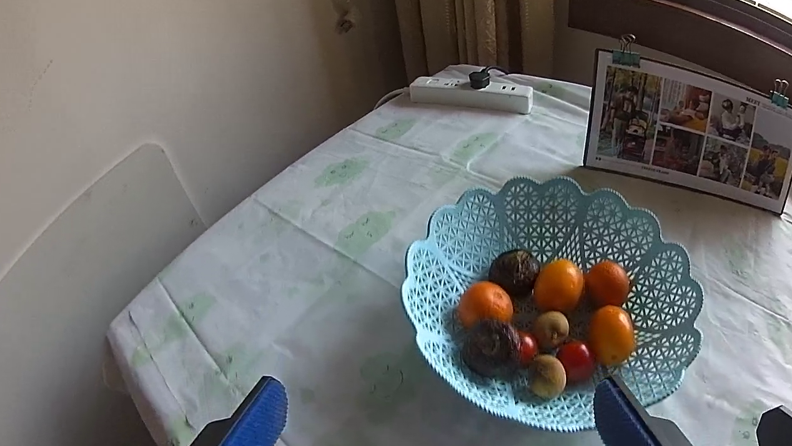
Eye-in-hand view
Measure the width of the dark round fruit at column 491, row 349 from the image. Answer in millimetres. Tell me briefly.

Approximately 37 mm.

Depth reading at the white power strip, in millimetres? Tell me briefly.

The depth is 546 mm.

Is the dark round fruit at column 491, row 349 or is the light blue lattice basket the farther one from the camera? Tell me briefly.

That's the light blue lattice basket.

